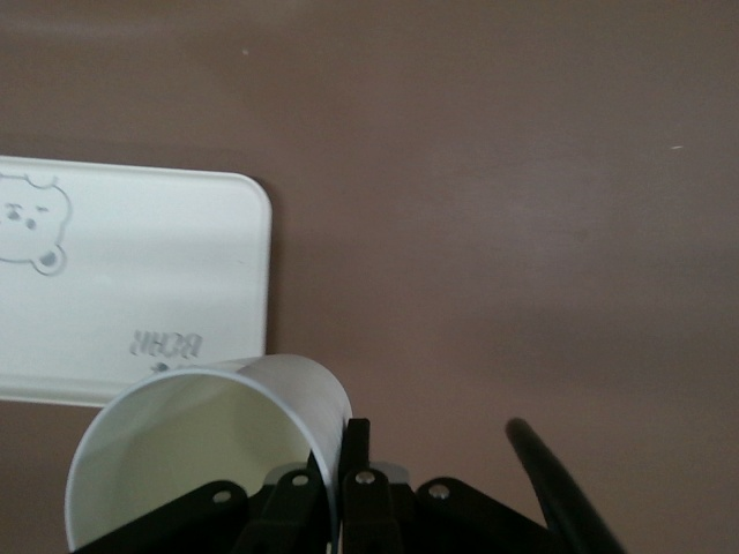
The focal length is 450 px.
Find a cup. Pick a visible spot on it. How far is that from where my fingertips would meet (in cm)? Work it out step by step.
Where the fingertips would meet: pixel (342, 441), depth ≈ 16.4 cm
Cup: pixel (188, 427), depth ≈ 17.3 cm
Ahead = object depth - fingertip depth = 17.3 - 16.4 = 0.9 cm
Right of the fingertips ≈ -6.1 cm
Down from the fingertips ≈ -0.2 cm
Total distance = √(ahead² + right² + down²) = √(0.9² + (-6.1)² + (-0.2)²) = 6.2 cm
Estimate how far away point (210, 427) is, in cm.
18.3
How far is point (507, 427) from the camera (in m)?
0.374
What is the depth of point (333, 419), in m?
0.151
